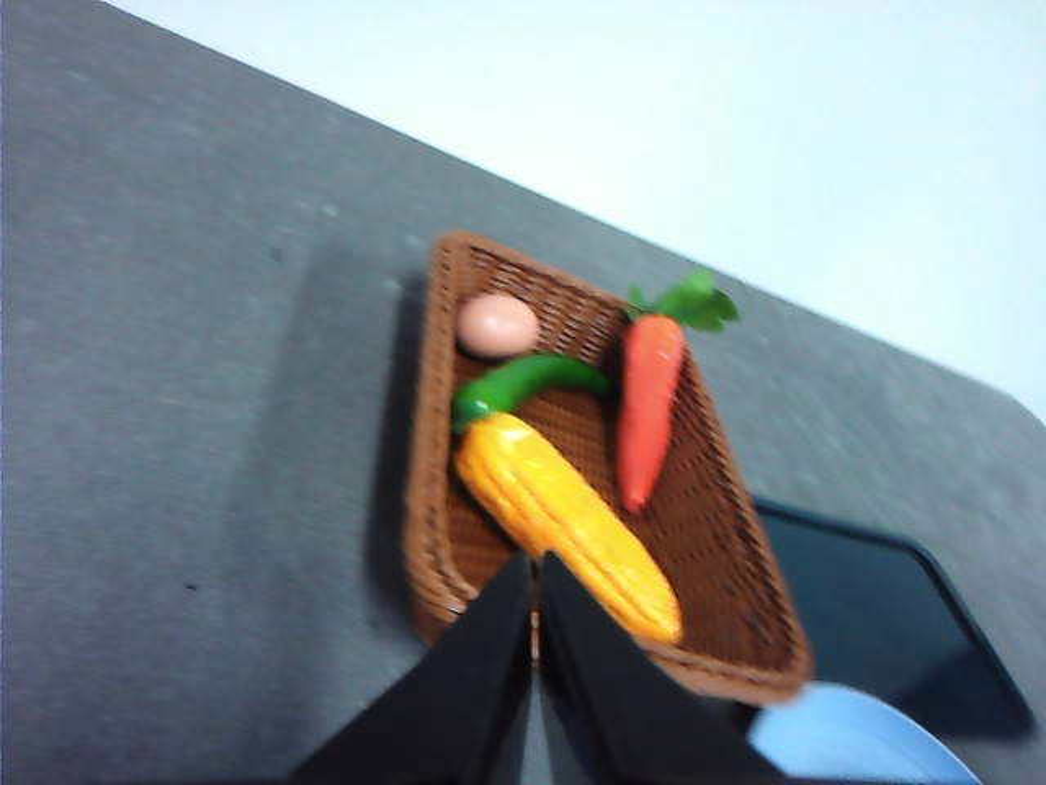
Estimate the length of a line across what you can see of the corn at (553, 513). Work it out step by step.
Actual size ≈ 13.9 cm
Opposite edges: (469, 428), (679, 639)
Size in pixels = sqrt((679 - 469)^2 + (639 - 428)^2) = 298 px
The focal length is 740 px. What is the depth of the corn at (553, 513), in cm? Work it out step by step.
Distance from the camera = focal length * actual size / size in pixels = 740 * 13.9 / 298 = 34.5 cm
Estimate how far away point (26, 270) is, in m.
0.370
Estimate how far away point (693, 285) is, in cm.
50.3
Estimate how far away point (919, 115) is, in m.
0.799
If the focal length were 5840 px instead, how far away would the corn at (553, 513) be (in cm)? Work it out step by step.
Distance from the camera = focal length * actual size / size in pixels = 5840 * 13.9 / 298 = 272.4 cm
